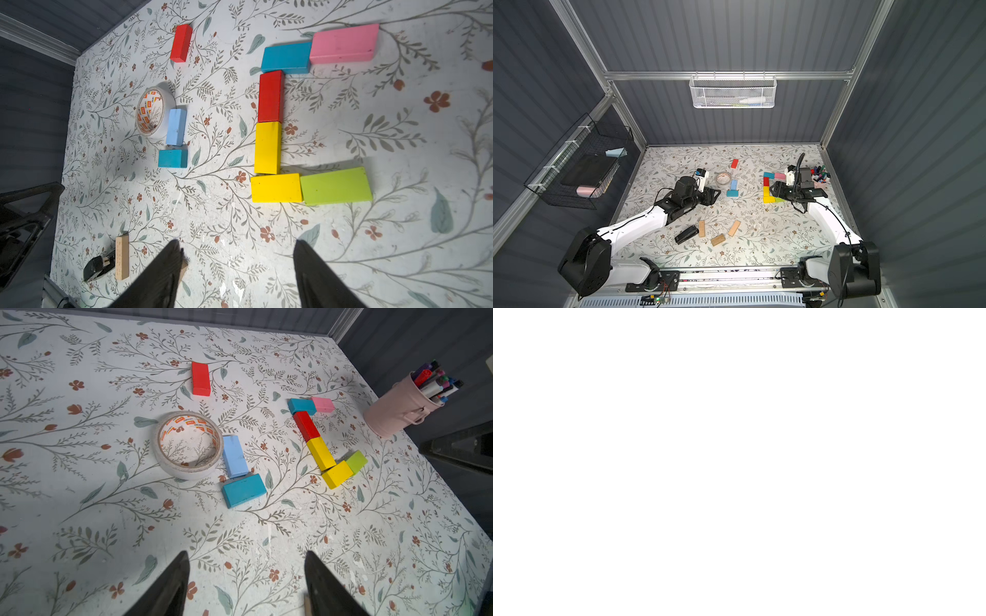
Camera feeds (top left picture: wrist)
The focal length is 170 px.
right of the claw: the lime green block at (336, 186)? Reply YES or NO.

YES.

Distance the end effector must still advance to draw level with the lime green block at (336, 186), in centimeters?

8.2cm.

